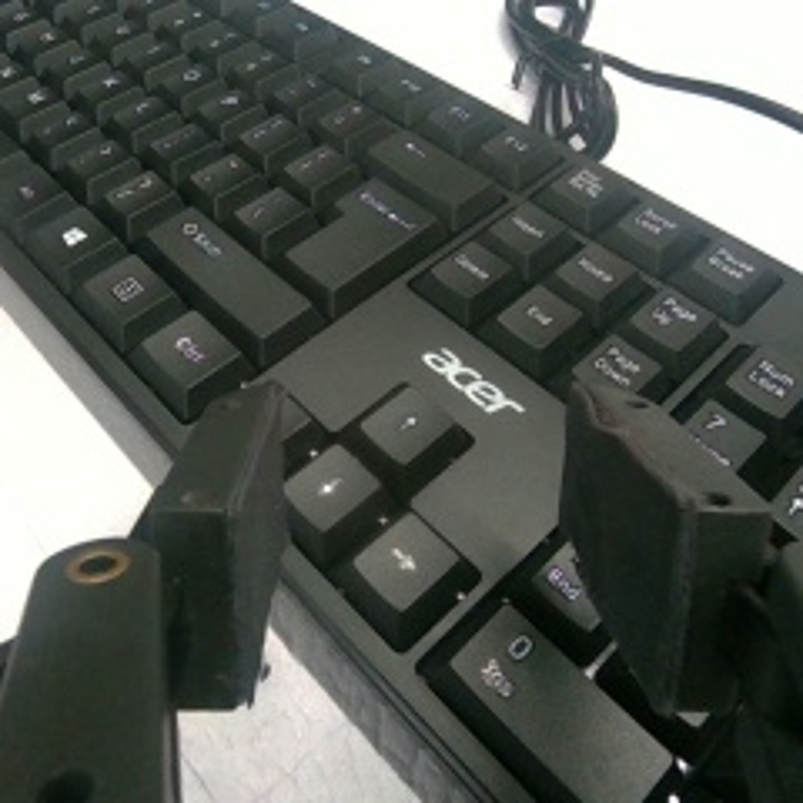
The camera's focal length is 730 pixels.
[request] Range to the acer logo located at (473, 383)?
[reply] 14 centimetres
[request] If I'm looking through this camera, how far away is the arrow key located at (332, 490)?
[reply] 13 centimetres
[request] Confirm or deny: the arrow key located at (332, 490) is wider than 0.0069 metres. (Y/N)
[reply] Y
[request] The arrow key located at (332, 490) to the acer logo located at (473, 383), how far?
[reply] 4 centimetres
